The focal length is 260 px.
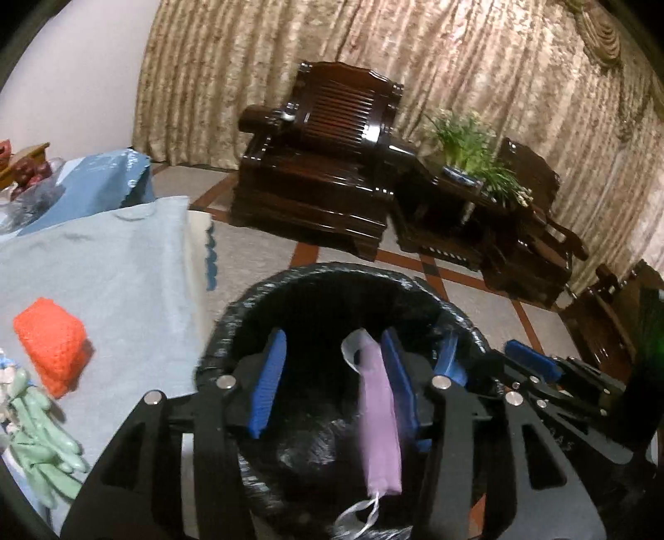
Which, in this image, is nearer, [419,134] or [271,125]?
[271,125]

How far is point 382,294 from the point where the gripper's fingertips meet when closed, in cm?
23.3

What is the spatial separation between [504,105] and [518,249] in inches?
46.04

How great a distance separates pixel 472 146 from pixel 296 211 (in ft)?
3.59

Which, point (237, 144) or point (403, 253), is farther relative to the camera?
point (237, 144)

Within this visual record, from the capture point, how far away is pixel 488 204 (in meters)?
1.31

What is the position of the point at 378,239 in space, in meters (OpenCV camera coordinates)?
(0.218, -0.168, 1.260)

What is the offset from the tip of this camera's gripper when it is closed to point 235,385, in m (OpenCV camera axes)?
(-0.033, 0.002, -0.056)

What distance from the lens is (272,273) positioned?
1092 millimetres

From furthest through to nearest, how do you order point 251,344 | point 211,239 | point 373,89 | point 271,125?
point 373,89 → point 271,125 → point 211,239 → point 251,344

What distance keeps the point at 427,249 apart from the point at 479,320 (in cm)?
58.3

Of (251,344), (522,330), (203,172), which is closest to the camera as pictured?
(251,344)

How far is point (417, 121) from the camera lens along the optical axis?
151.0 centimetres

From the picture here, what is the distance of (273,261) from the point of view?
3.778ft

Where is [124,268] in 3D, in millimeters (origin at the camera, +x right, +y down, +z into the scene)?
(-286, -6, 261)

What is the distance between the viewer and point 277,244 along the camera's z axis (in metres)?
1.25

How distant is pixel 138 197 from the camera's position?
0.71m

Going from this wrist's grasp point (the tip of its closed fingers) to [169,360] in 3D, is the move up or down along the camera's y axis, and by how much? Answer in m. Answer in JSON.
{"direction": "down", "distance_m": 0.045}

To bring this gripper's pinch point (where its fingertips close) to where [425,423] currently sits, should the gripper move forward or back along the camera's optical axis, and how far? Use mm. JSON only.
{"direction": "back", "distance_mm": 70}

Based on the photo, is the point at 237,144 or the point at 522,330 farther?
the point at 237,144

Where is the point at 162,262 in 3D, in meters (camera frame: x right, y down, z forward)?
(-0.207, -0.013, 0.257)

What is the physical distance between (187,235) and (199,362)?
241 mm

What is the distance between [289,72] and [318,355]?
1886mm

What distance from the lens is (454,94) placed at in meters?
1.36

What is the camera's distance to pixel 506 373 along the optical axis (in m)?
0.13

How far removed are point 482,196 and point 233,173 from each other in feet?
5.99

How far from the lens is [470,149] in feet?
4.01
